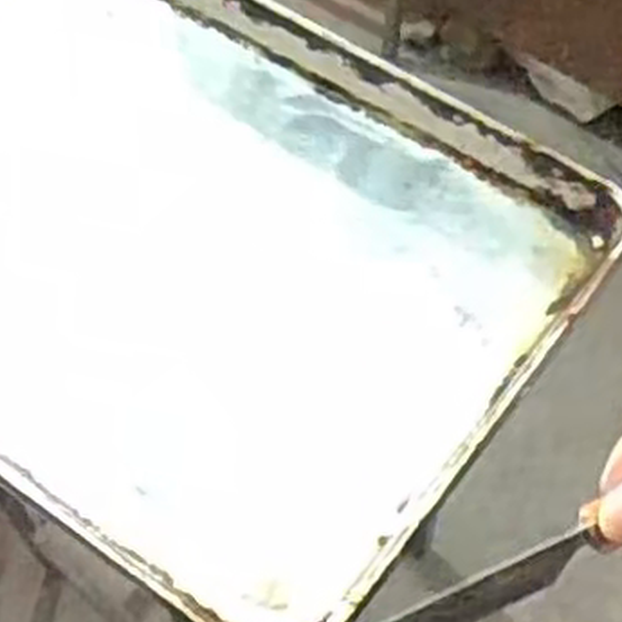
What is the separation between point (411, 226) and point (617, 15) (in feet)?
3.073

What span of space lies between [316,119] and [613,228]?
0.240 m

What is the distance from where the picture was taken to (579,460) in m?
1.651

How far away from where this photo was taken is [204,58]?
92.4 cm

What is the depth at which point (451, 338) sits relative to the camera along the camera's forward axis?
826 mm

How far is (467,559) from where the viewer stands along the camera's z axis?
61.67 inches

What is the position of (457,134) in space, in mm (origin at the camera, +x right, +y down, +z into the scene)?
(105, -128, 858)

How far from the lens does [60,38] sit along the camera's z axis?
0.977 meters

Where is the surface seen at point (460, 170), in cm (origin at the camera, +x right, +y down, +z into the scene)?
(11.0, -10.3, 87.0)

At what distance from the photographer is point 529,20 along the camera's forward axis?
1794mm

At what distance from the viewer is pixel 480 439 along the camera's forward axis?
0.717 metres

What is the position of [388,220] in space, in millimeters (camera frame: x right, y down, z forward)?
(56, -65, 853)

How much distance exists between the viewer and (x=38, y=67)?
38.41 inches

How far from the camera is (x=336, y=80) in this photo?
89.5 cm
